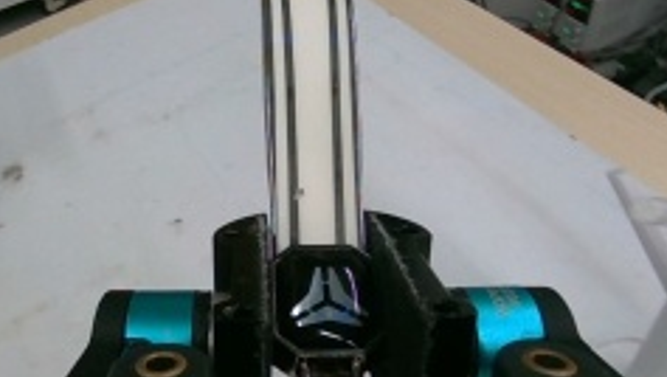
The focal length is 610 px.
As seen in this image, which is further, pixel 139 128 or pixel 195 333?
pixel 139 128

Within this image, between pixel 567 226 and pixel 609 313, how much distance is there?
6.0cm

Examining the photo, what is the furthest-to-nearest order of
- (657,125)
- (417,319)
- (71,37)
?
(71,37) > (657,125) > (417,319)

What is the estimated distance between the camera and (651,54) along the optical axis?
1.486 metres

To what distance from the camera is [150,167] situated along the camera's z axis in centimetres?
43.6

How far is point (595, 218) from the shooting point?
370 millimetres

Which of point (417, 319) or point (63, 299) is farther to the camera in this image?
point (63, 299)

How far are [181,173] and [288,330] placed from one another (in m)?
0.352

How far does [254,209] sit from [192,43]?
0.218 m

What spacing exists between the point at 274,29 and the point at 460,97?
0.364m

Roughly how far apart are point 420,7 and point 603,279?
0.322m

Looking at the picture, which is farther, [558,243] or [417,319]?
[558,243]

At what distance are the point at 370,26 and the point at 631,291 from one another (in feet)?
0.987

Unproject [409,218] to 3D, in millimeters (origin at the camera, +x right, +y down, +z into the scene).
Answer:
(45, 19, 382)

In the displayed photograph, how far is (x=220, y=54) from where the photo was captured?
1.733 ft

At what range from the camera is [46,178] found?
0.438 meters

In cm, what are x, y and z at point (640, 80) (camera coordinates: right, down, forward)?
(66.5, -23.3, 146.5)

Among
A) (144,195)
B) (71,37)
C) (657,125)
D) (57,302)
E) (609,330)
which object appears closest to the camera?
(609,330)

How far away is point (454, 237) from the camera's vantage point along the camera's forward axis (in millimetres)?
368

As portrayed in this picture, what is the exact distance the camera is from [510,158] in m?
0.409

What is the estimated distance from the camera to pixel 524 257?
1.163 feet

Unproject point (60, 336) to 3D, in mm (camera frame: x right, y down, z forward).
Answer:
(-161, 87, 339)

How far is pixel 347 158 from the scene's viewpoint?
4.21 inches
